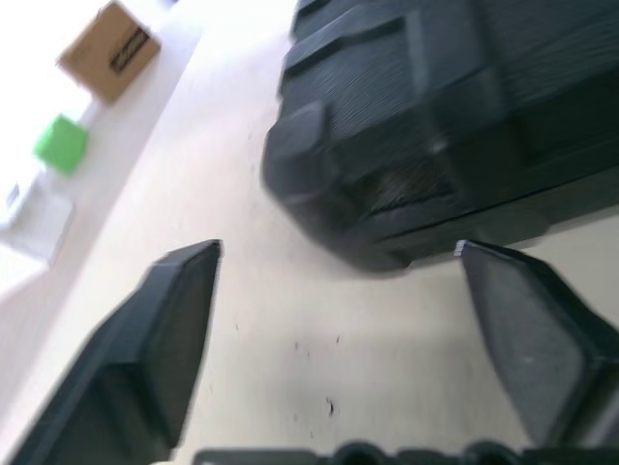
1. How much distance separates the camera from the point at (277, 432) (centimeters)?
12.7
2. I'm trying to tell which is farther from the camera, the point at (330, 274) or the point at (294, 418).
point at (330, 274)
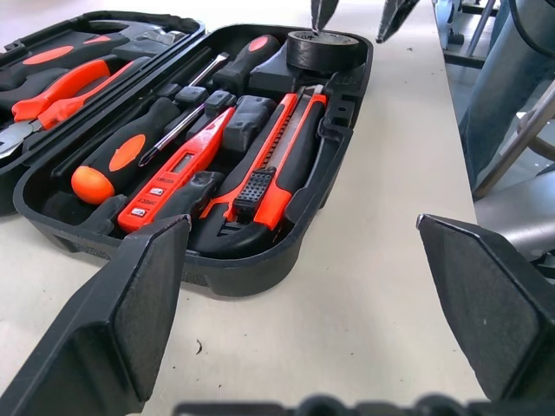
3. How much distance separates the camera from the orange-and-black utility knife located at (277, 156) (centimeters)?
19.0
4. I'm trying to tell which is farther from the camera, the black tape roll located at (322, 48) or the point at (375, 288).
black tape roll located at (322, 48)
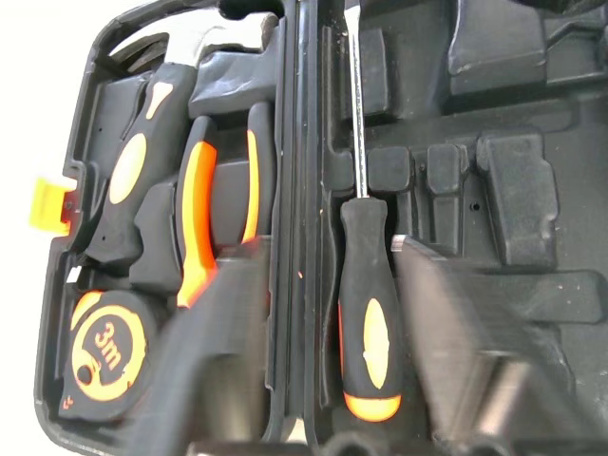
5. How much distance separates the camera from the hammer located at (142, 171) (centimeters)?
19.7
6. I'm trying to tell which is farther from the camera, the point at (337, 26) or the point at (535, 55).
point at (337, 26)
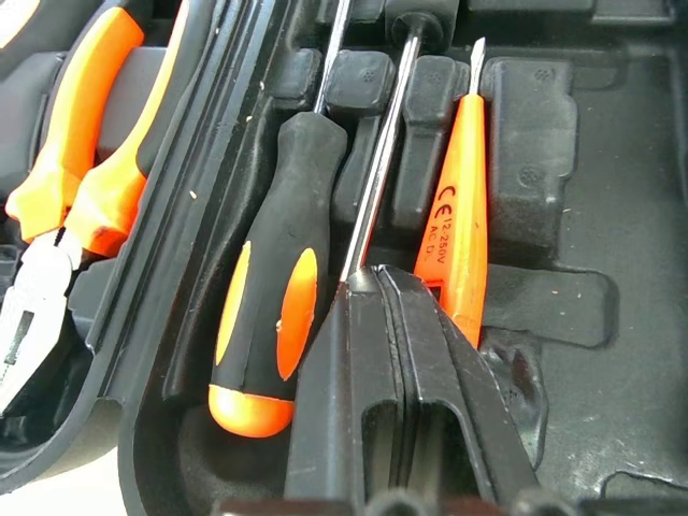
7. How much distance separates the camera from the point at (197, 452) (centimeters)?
10.5
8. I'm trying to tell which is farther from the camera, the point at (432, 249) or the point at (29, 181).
point at (29, 181)
